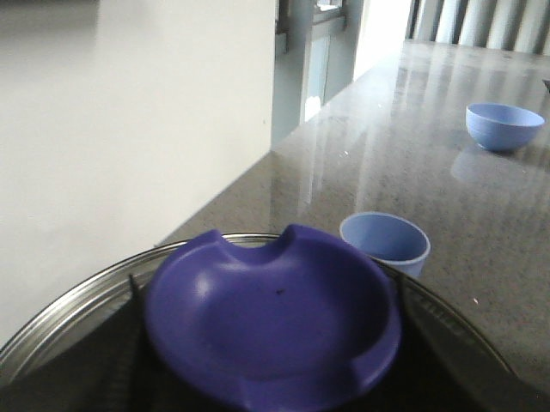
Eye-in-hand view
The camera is 32 cm above the counter.
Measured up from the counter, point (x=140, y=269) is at 20 cm.
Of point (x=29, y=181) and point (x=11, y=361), point (x=11, y=361) is higher.
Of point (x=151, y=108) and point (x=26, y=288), point (x=151, y=108) is higher.
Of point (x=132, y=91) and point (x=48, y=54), point (x=132, y=91) is lower.
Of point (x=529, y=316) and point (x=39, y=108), point (x=529, y=316) is lower.
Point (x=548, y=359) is 0 cm above the counter.
